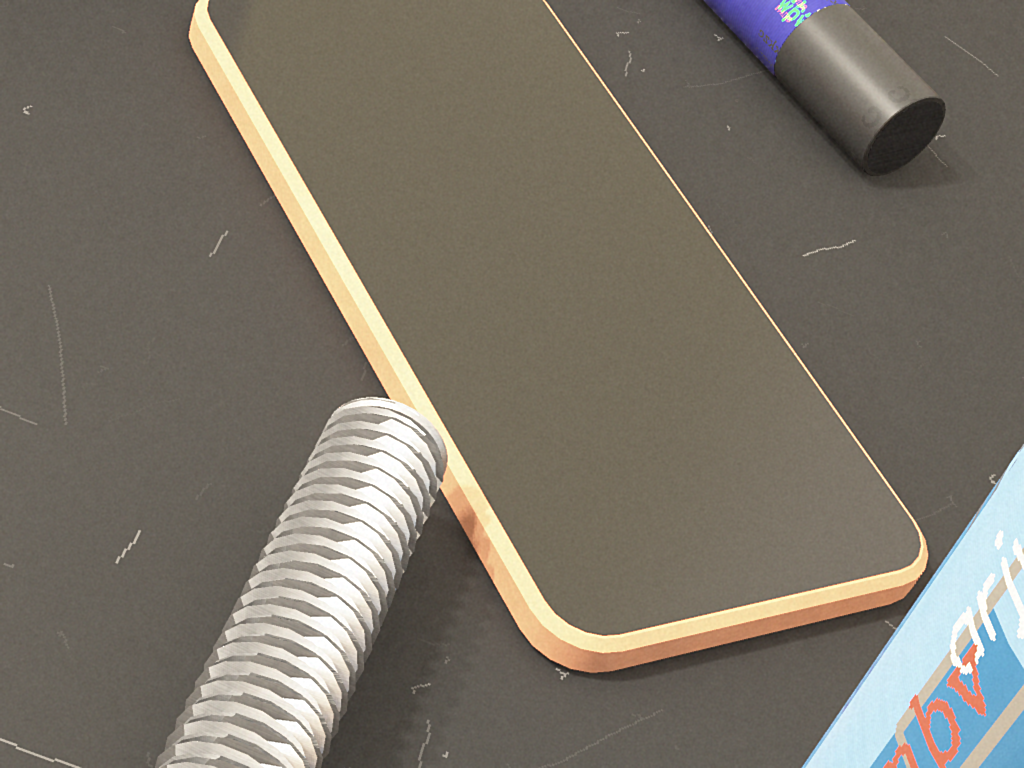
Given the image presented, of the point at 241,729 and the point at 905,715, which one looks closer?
the point at 905,715

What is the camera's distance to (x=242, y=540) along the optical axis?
33.2 cm

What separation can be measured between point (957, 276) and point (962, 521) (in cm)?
6.8

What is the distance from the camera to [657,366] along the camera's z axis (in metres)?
0.376

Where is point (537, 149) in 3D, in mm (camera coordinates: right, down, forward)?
(5, -43, 408)

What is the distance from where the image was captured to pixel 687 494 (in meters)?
0.357

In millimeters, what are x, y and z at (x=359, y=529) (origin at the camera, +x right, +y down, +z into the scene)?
(-21, 20, 308)

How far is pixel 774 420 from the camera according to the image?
0.376 metres

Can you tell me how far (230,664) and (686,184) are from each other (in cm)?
17.5

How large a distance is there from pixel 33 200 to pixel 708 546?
4.98 inches

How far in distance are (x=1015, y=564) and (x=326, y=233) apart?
19.2 centimetres

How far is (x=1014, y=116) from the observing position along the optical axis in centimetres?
48.3

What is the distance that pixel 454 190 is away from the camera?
0.393 meters

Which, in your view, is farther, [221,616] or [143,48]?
[143,48]

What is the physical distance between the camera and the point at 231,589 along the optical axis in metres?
0.325

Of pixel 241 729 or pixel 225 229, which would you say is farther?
pixel 225 229

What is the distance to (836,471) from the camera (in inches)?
14.63

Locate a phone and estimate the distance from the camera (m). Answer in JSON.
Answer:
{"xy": [558, 327], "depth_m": 0.375}
